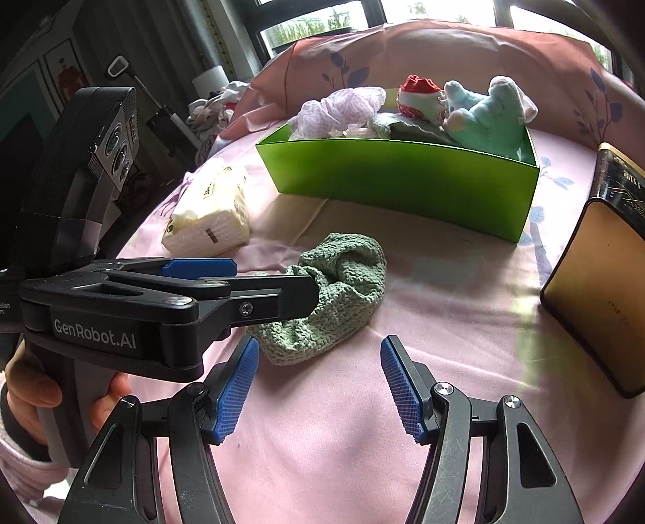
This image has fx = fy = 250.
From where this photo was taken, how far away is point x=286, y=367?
0.151m.
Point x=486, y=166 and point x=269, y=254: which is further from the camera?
Point x=269, y=254.
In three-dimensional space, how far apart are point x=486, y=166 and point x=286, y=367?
0.190m.
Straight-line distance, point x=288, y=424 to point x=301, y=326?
0.060m.
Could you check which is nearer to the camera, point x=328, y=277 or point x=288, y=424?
Point x=288, y=424.
